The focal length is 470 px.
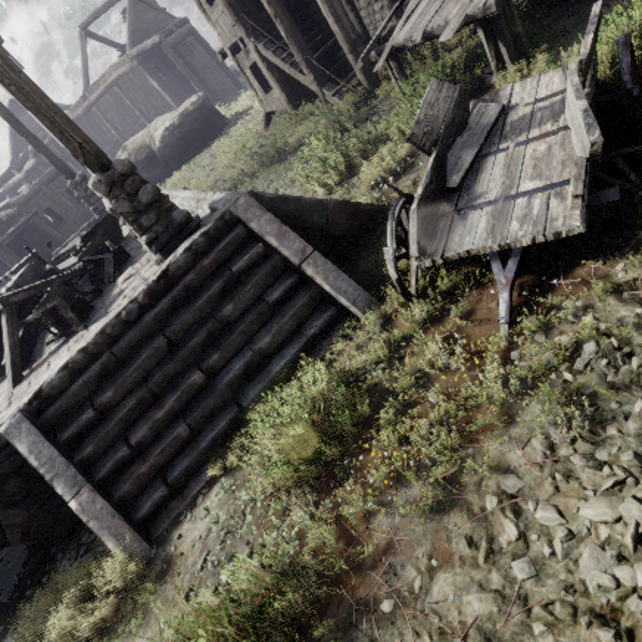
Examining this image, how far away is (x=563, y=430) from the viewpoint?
9.78ft

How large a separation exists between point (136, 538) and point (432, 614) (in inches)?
137

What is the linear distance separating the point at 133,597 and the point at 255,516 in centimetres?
150

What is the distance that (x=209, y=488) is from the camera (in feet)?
17.0

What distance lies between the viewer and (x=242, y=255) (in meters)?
6.11

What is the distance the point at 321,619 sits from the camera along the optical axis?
3283 mm

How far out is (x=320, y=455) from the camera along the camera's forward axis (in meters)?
4.35

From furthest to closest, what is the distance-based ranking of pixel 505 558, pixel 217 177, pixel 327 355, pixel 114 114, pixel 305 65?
pixel 114 114, pixel 217 177, pixel 305 65, pixel 327 355, pixel 505 558

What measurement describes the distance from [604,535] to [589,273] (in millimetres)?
2298

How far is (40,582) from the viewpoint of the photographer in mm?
5951

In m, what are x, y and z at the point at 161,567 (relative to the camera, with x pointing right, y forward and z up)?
(-1.60, 4.75, -2.51)

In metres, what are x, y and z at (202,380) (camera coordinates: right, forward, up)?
(-1.37, 5.64, -0.73)

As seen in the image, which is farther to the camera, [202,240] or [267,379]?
[202,240]

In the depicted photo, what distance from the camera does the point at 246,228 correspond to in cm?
630

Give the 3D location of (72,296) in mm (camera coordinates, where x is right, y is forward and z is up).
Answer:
(-3568, 7196, 316)

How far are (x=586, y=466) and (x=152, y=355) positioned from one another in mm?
4728

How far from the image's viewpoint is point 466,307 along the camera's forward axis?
183 inches

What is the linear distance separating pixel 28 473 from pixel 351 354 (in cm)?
411

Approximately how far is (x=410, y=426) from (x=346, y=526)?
3.20 ft

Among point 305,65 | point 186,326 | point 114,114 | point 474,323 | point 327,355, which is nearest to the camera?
point 474,323

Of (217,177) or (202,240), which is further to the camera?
(217,177)

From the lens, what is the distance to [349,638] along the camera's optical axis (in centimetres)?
306

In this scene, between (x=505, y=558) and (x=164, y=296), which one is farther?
(x=164, y=296)
